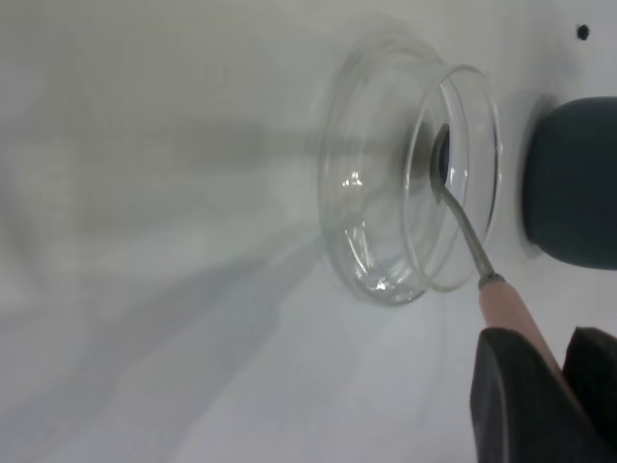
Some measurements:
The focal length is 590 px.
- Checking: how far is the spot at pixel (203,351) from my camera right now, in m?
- 0.155 m.
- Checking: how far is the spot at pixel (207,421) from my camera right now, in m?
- 0.160 m.
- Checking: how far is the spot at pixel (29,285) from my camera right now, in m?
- 0.117 m.
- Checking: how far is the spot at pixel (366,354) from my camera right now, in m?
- 0.220 m.
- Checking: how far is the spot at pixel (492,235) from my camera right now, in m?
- 0.302 m.
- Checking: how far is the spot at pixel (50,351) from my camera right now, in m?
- 0.122 m.
